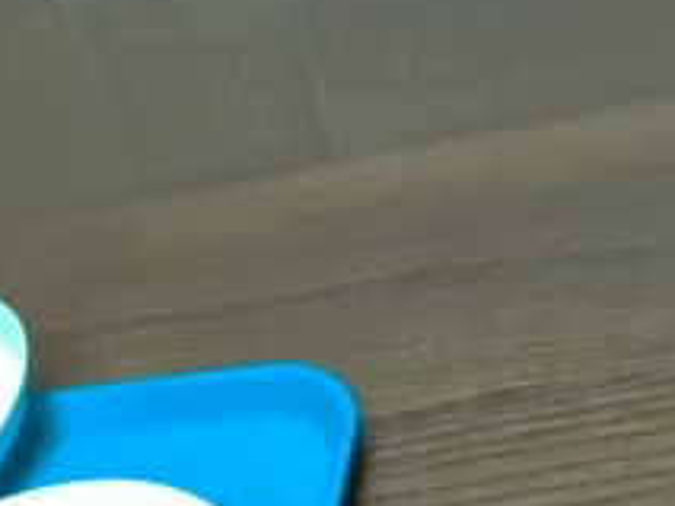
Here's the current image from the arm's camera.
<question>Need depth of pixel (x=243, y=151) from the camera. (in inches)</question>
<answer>26.4 in</answer>
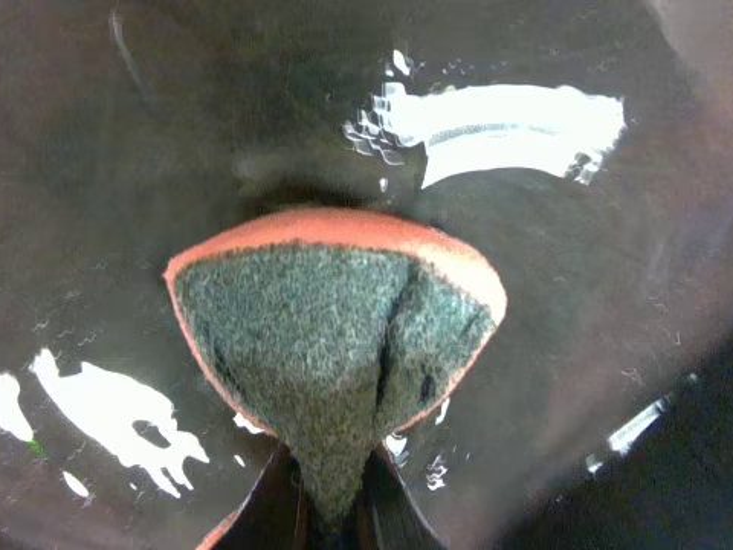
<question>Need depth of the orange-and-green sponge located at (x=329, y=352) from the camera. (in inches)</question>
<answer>3.0 in</answer>
